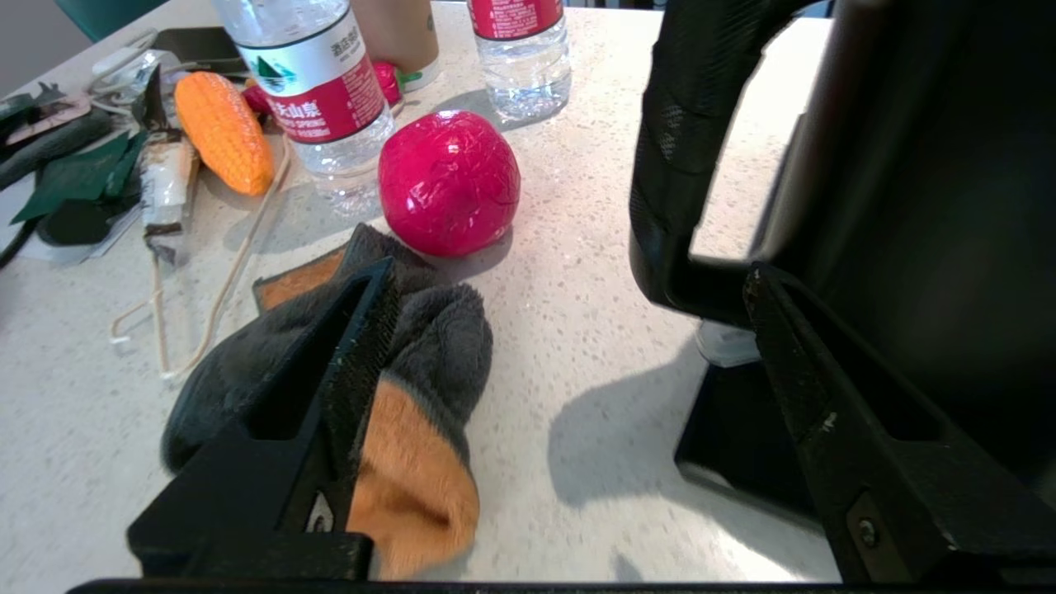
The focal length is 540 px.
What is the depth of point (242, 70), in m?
0.503
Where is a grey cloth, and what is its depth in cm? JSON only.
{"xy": [438, 365], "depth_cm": 24.4}
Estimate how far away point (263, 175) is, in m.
0.368
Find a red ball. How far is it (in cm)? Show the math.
Pixel: (449, 174)
Opposite edges: (449, 110), (449, 256)
Size in the image = 256 − 110 = 146 px
Actual size ≈ 7.7 cm
Distance = focal length × actual size ÷ size in the image = 540 × 7.7 ÷ 146 = 28.5 cm
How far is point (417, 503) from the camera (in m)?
0.211
